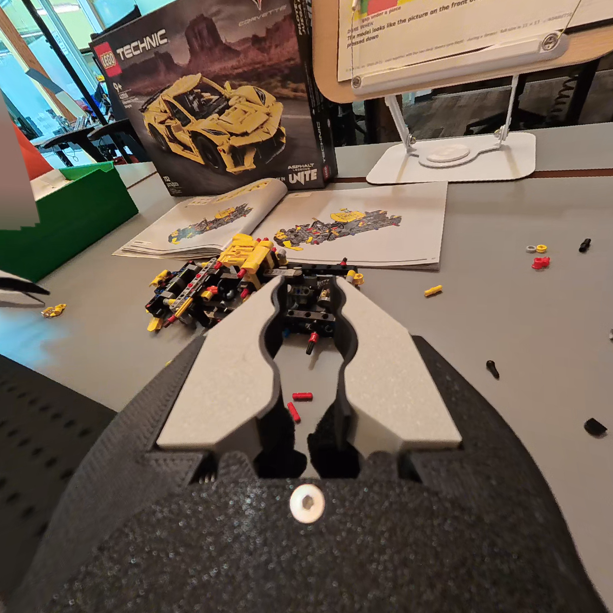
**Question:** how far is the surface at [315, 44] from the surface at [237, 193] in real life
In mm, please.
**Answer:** 246 mm

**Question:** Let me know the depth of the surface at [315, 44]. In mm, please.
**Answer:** Roughly 378 mm.

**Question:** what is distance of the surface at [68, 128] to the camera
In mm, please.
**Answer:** About 3114 mm from the camera.

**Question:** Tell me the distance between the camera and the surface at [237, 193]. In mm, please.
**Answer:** 524 mm, roughly.

